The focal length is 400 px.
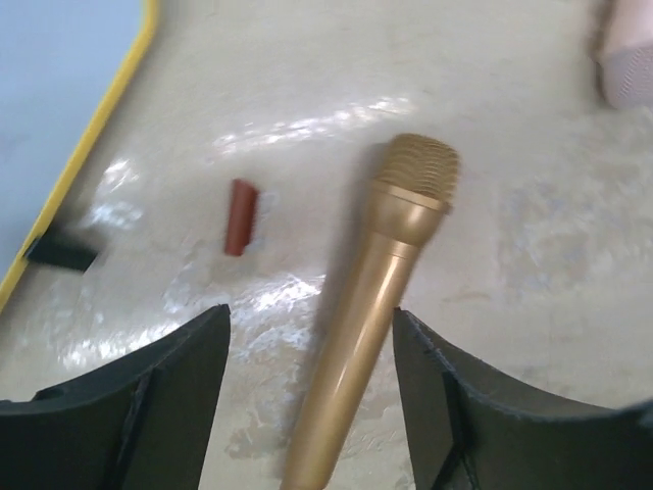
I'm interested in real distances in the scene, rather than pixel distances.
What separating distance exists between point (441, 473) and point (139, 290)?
19.2 cm

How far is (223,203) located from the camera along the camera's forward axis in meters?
0.224

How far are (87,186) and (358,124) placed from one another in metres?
0.152

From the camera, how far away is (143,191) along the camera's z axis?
0.214m

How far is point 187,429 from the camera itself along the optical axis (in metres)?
0.100

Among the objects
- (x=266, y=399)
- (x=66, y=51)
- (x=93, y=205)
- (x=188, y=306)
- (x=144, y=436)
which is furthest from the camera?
(x=266, y=399)

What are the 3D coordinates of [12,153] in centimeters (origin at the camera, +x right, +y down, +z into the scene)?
(-13.3, -3.9, 16.3)

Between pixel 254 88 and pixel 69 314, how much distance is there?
161mm

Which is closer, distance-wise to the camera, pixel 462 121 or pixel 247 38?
pixel 247 38

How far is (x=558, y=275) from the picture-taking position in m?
0.282

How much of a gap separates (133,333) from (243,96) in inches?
5.80

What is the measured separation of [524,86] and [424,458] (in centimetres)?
23.9

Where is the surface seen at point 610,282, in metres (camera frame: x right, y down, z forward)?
(0.207, 0.025, 0.293)

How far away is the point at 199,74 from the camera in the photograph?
0.210 metres

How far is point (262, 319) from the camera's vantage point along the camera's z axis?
0.241 m

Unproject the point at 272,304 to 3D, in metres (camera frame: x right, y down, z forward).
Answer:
(-0.036, 0.034, 0.241)

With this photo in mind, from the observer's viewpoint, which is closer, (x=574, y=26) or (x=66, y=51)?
(x=66, y=51)

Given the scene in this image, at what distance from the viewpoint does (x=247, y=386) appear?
0.811 ft

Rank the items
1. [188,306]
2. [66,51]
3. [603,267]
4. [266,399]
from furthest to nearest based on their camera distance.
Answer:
1. [603,267]
2. [266,399]
3. [188,306]
4. [66,51]

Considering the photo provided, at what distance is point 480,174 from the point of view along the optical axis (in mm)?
255

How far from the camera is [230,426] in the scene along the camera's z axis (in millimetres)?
249
